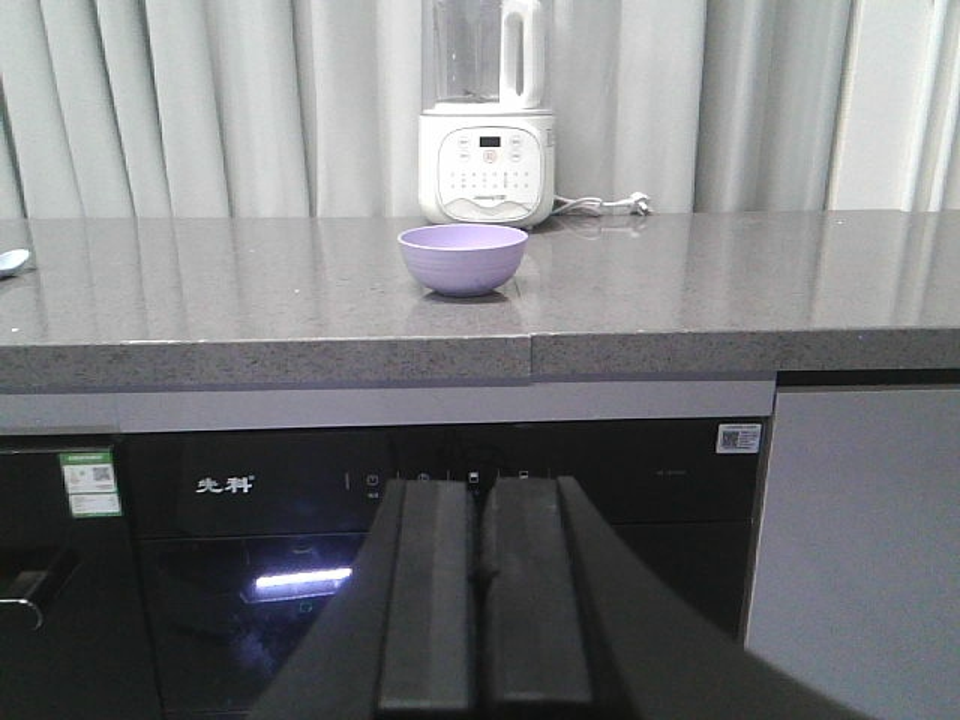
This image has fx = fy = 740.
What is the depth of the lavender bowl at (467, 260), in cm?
74.0
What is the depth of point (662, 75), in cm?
120.4
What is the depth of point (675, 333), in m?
0.652
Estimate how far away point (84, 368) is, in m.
0.644
